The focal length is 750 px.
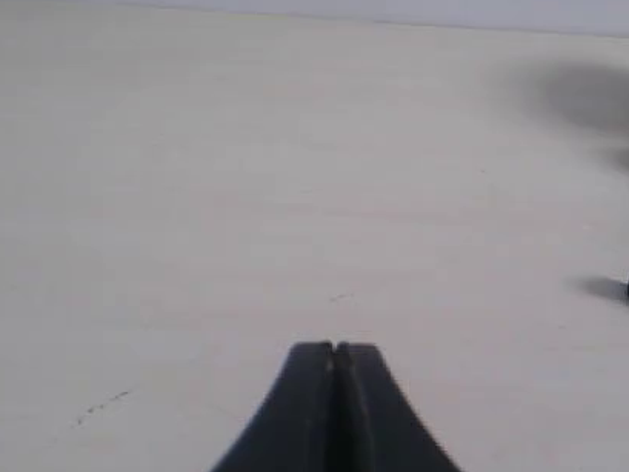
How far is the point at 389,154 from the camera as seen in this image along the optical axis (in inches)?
19.19

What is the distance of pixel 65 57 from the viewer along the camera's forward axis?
0.58m

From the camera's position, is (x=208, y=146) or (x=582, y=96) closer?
(x=208, y=146)

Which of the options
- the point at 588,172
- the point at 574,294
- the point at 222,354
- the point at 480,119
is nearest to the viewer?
the point at 222,354

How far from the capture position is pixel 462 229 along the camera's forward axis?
42.7 centimetres

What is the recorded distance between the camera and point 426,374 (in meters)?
0.34

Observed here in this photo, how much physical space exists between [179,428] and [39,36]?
1.364ft

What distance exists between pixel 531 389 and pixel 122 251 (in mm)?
218

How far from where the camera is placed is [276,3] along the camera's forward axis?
2.162ft

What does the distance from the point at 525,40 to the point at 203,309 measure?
15.83 inches

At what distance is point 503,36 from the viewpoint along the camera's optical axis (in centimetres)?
64.0

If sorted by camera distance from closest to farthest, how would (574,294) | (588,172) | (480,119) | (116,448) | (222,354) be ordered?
(116,448)
(222,354)
(574,294)
(588,172)
(480,119)

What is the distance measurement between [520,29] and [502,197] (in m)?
0.26

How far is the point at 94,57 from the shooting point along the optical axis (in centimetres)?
58.5

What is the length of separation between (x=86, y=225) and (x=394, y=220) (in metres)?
0.17

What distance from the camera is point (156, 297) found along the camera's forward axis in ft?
1.25

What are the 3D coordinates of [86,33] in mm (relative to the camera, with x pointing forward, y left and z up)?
(620, 186, 166)

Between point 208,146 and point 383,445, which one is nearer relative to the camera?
point 383,445

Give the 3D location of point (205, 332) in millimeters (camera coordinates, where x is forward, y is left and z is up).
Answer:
(362, 51, -46)

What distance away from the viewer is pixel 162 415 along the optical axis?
12.80 inches

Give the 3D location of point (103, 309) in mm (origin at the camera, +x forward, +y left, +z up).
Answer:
(373, 102, -36)

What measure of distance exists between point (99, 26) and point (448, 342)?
0.43 metres
